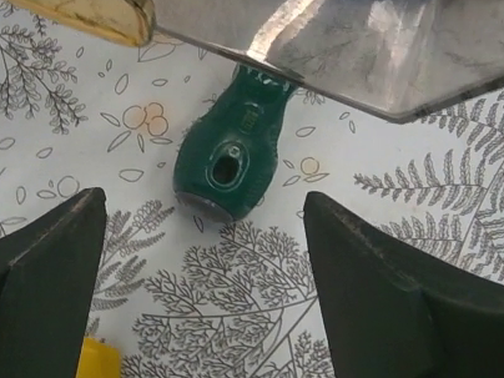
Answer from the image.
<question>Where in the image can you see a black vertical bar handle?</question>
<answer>Black vertical bar handle not visible.</answer>
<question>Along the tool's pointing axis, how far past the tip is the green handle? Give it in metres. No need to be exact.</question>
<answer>0.02 m.</answer>
